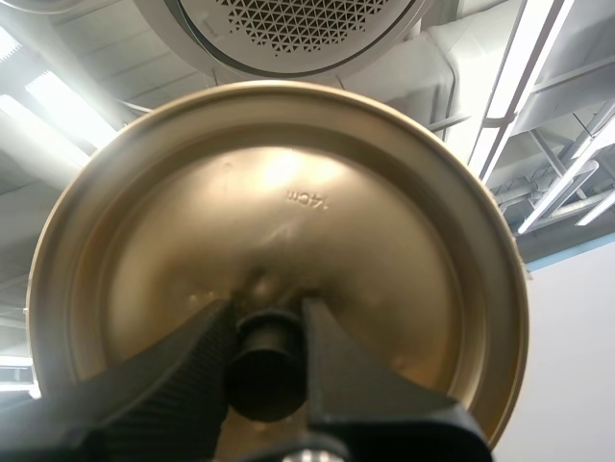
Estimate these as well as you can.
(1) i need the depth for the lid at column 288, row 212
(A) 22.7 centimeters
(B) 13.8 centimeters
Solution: (B)
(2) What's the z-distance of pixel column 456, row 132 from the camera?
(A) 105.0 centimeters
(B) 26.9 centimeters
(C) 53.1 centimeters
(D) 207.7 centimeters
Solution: (D)
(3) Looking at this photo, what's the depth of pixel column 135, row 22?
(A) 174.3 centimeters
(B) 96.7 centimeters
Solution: (A)
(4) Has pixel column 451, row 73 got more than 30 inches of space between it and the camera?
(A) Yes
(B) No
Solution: (A)
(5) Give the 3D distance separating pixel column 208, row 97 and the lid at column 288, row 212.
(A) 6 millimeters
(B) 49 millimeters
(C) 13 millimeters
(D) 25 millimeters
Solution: (B)
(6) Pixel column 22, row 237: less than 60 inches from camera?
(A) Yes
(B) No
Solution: (B)
